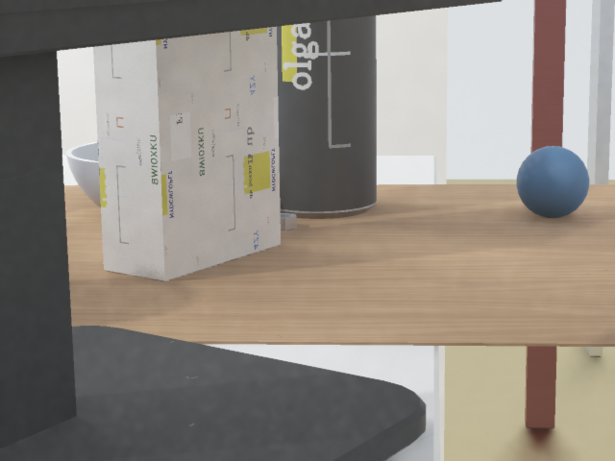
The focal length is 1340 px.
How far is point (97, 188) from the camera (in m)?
0.73
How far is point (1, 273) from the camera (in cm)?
39.1
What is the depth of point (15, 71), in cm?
38.7
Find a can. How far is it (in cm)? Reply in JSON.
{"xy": [328, 117], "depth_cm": 73.8}
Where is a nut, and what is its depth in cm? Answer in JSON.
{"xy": [288, 221], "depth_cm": 72.5}
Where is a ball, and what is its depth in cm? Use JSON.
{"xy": [553, 181], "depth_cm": 72.5}
